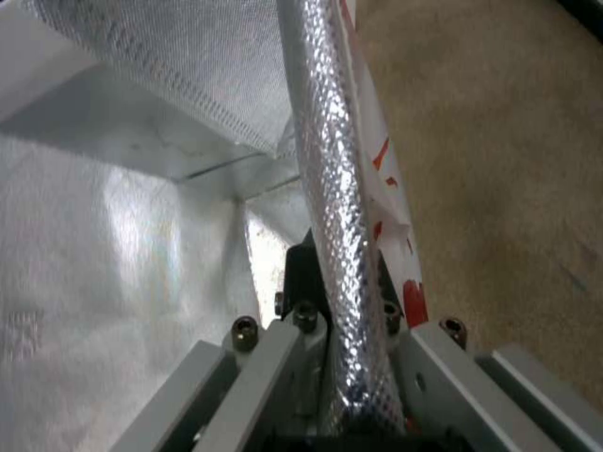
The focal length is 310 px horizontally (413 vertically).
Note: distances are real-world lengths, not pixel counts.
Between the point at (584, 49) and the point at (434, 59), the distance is 34.6cm.
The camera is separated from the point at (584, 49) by 74.8cm.
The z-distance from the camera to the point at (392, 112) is 76.1cm.
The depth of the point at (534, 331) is 49.7cm.
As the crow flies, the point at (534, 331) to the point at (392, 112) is 46.2cm.
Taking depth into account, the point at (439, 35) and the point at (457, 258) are 55.5cm apart.
